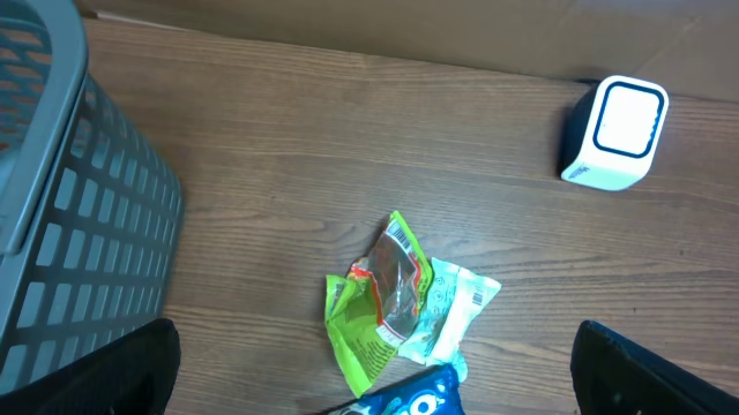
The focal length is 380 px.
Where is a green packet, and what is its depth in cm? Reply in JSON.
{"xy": [375, 299], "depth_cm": 40.8}
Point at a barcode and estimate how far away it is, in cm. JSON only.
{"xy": [394, 231], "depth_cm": 43.1}
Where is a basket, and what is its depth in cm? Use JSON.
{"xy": [90, 191], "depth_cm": 26.9}
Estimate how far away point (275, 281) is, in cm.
46.3
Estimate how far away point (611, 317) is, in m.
0.47
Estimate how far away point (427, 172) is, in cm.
50.8
